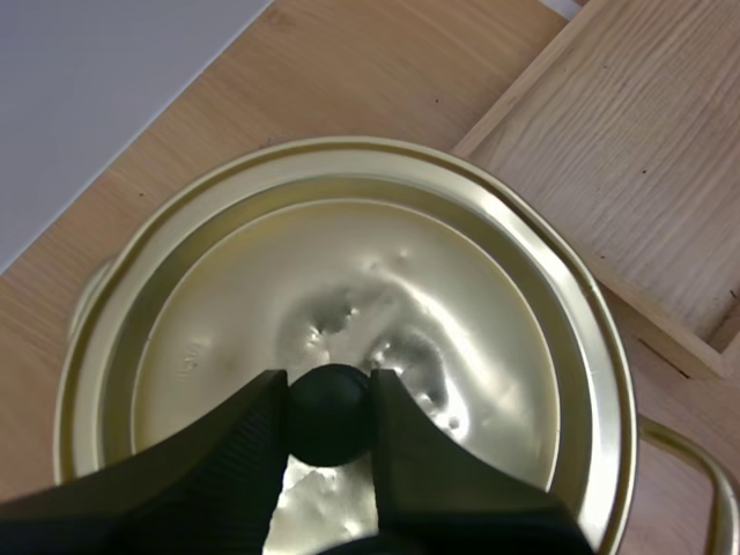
> Calculate the distance from the wooden tray @ (631, 162) to point (286, 83). Measure in cm. Round it. Number only.
19
> Calculate the distance from point (491, 481) to point (562, 137). Measure in cm. Round it. Number only.
21
> Calculate the distance from point (297, 510) to point (710, 259). Measure in cm. Round it. Number only.
22
> Calculate the distance from point (413, 310) to point (541, 342). Measure in cm. Round it. Number only.
5
> Need to know the nearer one: point (297, 510) or the wooden tray @ (631, 162).
point (297, 510)
> Distance to point (710, 259) exceeds distance to point (413, 310) by how much? Measure in cm. Round it. Number only.
7
> Estimate the extra distance from the camera to point (286, 83) compared with point (541, 342). Measure in cm. Round it. Number only.
10
> Point (491, 481) and point (562, 137): which is further from the camera?
point (562, 137)
